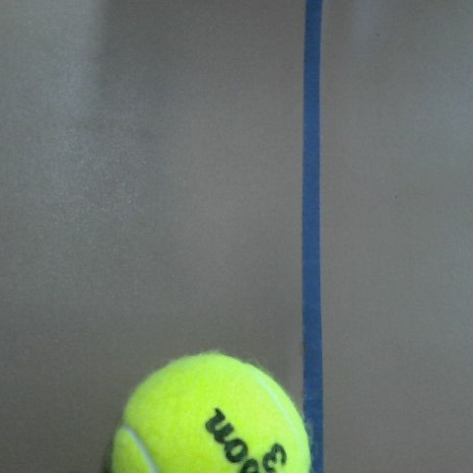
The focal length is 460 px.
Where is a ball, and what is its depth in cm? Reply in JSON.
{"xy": [209, 414], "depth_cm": 13.7}
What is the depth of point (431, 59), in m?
0.289
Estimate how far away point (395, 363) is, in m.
0.227
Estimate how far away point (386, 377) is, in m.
0.223
